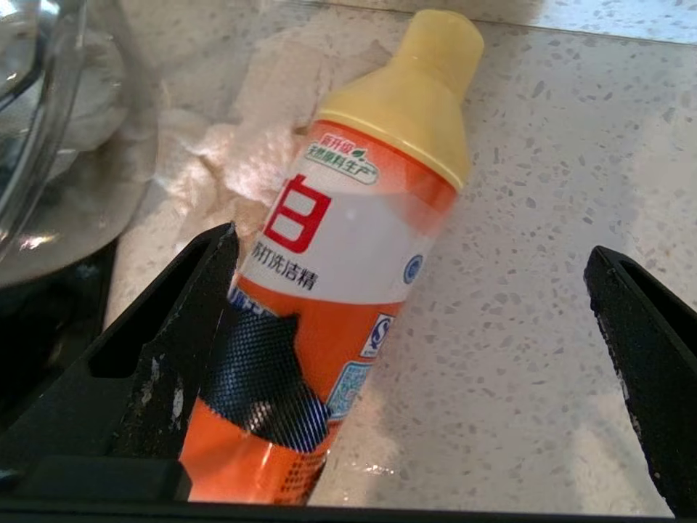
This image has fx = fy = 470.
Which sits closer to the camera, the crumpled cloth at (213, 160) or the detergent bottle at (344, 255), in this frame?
The detergent bottle
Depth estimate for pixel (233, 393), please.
13.5 centimetres
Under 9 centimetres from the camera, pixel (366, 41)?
No
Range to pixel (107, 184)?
18.7 centimetres
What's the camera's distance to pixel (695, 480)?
7.6 centimetres
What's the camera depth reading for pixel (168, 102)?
20.3 centimetres
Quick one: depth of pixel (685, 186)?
18.1 centimetres
